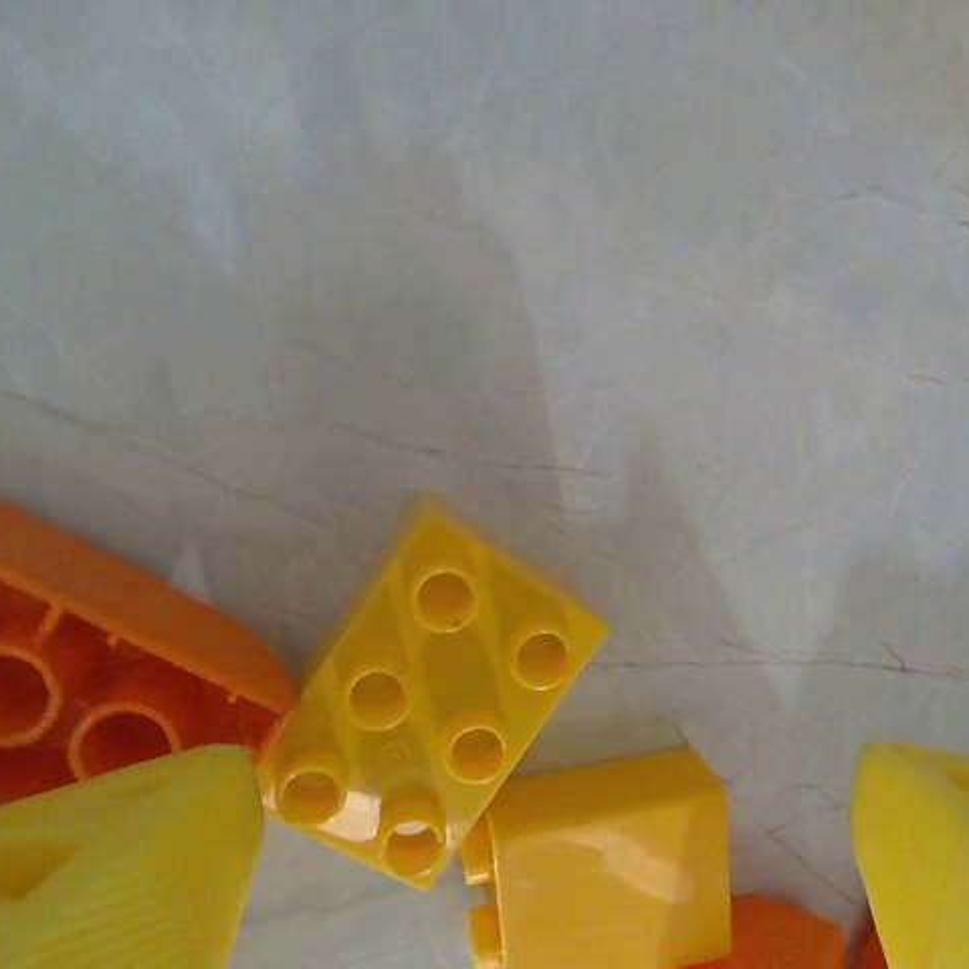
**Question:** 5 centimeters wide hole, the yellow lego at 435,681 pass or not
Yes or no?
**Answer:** Yes

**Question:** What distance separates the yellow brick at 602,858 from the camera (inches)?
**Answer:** 4.9 inches

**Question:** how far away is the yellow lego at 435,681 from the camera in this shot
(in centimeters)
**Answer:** 11.0 centimeters

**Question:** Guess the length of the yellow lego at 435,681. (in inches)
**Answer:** 1.9 inches

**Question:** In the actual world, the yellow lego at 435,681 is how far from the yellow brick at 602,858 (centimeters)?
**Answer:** 4.2 centimeters

